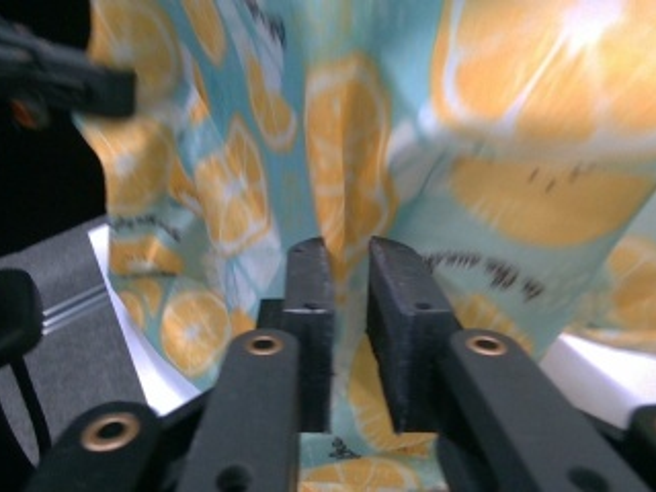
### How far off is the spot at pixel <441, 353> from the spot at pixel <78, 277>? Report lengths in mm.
1491

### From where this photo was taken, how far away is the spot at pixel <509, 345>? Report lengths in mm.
69

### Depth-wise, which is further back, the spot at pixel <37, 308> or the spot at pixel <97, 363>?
spot at pixel <97, 363>

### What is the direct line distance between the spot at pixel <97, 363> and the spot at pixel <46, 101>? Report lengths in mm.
1070

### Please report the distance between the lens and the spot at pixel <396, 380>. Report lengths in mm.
82

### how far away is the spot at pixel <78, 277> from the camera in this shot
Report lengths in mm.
1337

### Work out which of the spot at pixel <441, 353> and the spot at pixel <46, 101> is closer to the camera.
spot at pixel <441, 353>

